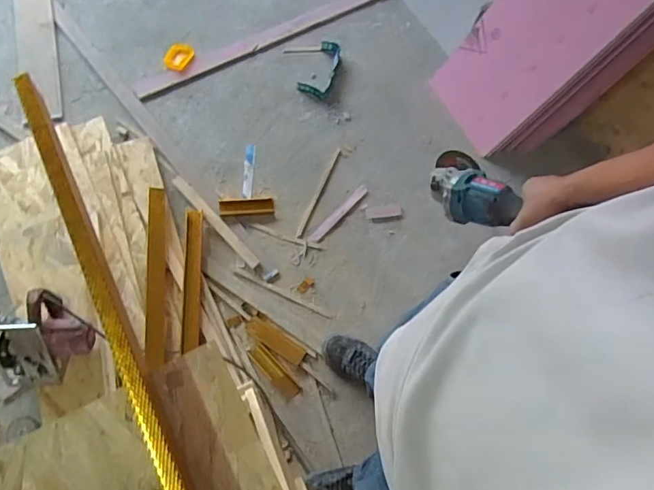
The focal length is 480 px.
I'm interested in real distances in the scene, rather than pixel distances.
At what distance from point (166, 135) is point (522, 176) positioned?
117.4cm

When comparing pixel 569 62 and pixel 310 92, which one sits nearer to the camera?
pixel 569 62

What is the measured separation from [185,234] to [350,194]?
0.514 m

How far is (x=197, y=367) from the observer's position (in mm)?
494

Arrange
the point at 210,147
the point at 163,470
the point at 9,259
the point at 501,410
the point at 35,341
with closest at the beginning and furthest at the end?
the point at 501,410 < the point at 163,470 < the point at 35,341 < the point at 9,259 < the point at 210,147

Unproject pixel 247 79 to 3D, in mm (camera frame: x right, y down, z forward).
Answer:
(-273, -561, 1615)

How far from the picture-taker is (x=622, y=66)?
1.300 meters

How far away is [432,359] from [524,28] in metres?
1.347

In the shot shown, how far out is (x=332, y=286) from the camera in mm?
1373

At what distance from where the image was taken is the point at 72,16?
1663mm

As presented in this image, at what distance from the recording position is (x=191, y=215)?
1.405 metres

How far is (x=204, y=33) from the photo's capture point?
1.664 m

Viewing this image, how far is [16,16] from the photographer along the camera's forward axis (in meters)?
1.666

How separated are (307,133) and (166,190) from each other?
0.484 meters

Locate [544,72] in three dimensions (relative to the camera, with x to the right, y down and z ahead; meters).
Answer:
(0.597, -0.479, 1.394)

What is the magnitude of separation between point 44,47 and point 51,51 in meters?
0.039

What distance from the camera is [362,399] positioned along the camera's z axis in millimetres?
1286

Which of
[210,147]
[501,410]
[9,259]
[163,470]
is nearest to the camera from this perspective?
[501,410]

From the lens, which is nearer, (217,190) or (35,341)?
(35,341)

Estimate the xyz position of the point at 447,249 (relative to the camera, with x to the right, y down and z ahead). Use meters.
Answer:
(0.337, 0.012, 1.406)

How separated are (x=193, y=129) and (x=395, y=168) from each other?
2.200ft

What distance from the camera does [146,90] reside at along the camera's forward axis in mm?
1570
